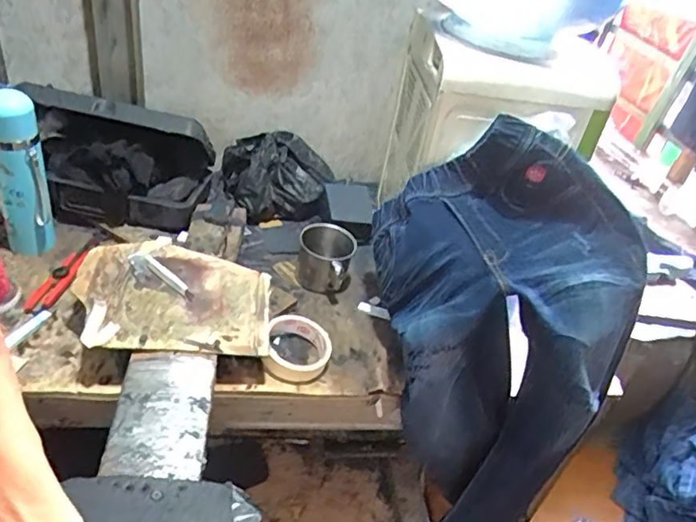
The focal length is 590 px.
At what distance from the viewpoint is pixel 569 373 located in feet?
2.23

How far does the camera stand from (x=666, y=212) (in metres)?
2.08

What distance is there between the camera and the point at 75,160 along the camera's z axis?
0.89 metres

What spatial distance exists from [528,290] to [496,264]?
0.154 ft

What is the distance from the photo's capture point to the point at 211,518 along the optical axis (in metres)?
0.53

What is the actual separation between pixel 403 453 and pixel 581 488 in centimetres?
52.8

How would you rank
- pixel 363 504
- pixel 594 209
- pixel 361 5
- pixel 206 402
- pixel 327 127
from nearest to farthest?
pixel 206 402 < pixel 594 209 < pixel 361 5 < pixel 327 127 < pixel 363 504

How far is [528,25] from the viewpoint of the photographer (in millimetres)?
709

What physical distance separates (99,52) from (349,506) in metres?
1.19

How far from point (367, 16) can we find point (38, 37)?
0.58 m

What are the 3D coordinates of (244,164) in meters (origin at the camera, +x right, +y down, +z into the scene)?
(-0.174, -0.163, 0.983)

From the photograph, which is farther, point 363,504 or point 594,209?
point 363,504

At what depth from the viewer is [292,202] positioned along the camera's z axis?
100.1 centimetres

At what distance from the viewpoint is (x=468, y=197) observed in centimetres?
74.8

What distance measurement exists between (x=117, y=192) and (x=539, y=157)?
1.998 feet

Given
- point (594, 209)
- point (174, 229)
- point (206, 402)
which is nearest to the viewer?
point (206, 402)

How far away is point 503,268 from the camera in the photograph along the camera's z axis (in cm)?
65.4

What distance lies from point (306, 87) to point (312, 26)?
0.375 feet

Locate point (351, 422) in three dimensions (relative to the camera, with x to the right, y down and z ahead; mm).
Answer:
(4, 220, 799)

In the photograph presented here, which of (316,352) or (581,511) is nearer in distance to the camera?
(316,352)

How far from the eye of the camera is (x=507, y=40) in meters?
0.76

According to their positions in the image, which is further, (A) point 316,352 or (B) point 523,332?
(A) point 316,352

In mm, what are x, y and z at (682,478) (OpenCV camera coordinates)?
(856, 557, 1538)
